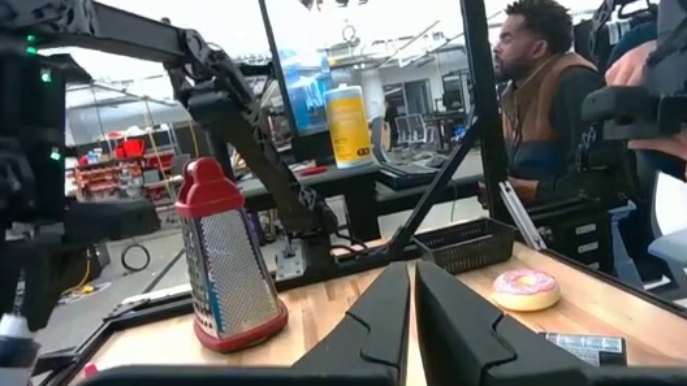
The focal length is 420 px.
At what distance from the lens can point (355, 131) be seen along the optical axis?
1.175m

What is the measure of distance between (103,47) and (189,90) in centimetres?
14.2

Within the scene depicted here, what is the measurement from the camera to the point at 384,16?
4.436 m

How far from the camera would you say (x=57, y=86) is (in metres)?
0.338

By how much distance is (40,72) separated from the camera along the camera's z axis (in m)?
0.326

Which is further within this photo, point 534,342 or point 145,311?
point 145,311

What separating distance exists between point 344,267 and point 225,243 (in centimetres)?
27.6

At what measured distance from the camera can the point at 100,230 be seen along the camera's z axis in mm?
332

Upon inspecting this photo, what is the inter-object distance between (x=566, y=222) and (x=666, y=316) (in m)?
0.397

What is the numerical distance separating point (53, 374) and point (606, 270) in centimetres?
96.8

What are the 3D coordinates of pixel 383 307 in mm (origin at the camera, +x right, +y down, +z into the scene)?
(7, 21, 76)

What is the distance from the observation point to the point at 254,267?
58.9 centimetres

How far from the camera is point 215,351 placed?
579mm

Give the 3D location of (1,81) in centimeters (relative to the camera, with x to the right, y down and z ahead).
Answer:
(-23.6, -7.7, 31.0)

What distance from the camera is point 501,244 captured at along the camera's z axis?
2.212ft

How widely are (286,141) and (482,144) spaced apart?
639 millimetres

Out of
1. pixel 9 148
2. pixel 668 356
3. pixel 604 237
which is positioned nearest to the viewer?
pixel 9 148

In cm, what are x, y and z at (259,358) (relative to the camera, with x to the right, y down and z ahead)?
(-10.6, 21.1, 53.9)

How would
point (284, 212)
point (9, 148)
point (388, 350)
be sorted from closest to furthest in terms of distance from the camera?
point (388, 350), point (9, 148), point (284, 212)

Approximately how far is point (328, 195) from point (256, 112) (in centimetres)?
50.2

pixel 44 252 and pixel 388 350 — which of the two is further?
pixel 44 252

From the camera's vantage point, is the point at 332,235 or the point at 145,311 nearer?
the point at 145,311

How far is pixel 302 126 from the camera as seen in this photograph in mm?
1256
